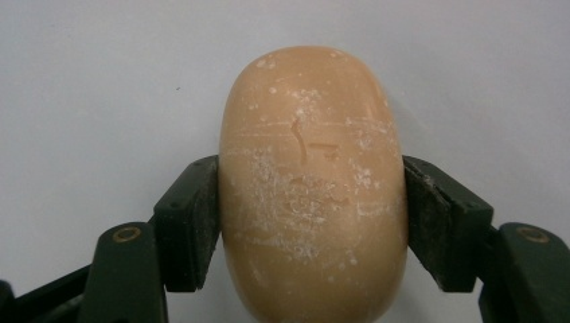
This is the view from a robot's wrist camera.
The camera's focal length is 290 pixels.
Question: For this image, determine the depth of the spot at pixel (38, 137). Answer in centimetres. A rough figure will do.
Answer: roughly 13 centimetres

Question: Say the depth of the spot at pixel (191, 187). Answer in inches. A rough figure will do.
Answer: roughly 3 inches

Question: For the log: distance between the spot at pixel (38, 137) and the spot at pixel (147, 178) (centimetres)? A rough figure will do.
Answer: roughly 6 centimetres

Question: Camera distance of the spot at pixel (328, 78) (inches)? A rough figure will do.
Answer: roughly 3 inches

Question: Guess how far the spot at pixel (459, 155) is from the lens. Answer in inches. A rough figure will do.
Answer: roughly 5 inches

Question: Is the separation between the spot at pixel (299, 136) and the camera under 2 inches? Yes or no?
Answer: no

